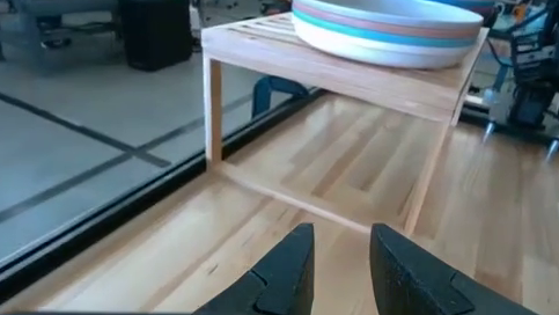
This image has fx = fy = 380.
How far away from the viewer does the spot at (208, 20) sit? The camera is 451.2 cm from the spot at (208, 20).
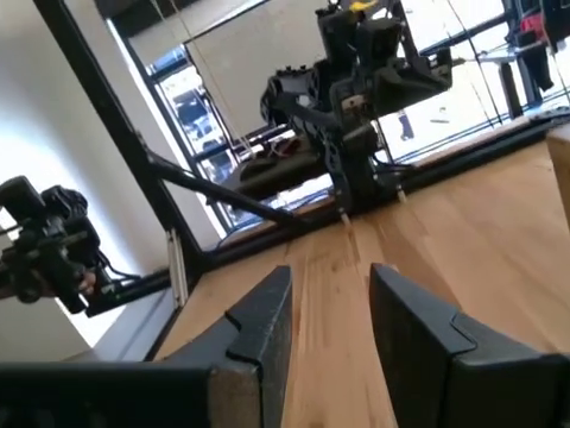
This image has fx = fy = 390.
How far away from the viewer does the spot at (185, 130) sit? The camera is 353.0 cm from the spot at (185, 130).
